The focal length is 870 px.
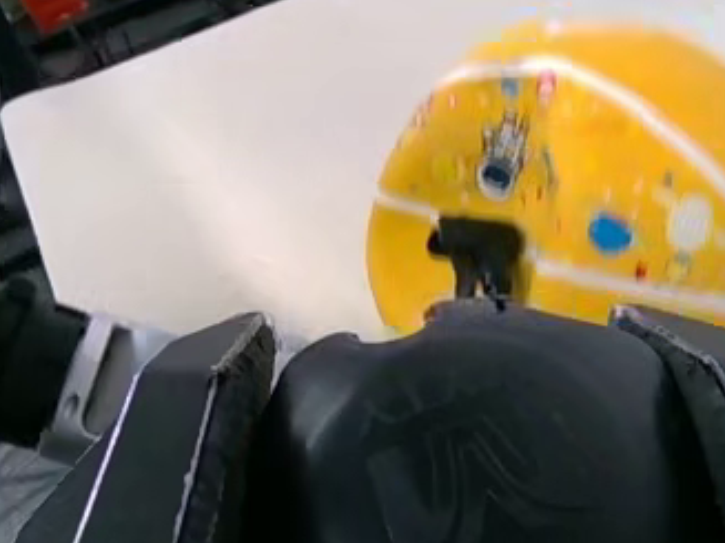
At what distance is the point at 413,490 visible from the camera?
0.226 feet

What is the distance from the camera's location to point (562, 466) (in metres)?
0.07

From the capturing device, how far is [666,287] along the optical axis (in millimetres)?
279

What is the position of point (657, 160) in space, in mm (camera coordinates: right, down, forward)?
(94, -36, 278)

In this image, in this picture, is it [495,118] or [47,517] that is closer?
[47,517]

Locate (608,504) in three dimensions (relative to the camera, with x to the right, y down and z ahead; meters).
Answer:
(0.019, 0.018, 0.068)

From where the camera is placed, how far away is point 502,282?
0.30 metres

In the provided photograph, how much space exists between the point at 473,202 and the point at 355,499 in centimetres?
28.2

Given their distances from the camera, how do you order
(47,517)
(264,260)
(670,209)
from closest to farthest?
(47,517) → (670,209) → (264,260)

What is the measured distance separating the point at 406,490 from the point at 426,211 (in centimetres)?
29.1

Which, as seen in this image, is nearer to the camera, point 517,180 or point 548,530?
point 548,530

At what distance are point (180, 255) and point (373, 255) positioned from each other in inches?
8.59

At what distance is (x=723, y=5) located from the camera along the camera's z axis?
64.1 cm

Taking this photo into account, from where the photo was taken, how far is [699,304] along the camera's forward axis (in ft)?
0.93

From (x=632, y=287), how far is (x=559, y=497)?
22.3cm

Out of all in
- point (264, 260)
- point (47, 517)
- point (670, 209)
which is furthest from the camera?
point (264, 260)

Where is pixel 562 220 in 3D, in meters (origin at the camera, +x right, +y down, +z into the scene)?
(0.064, -0.017, 0.280)

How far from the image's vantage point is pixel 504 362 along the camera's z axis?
77 mm

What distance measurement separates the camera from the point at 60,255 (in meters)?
0.59

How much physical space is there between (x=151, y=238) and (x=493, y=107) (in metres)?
0.31

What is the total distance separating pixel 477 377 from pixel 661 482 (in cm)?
1.7

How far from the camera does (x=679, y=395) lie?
0.08 metres

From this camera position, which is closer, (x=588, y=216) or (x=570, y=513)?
(x=570, y=513)
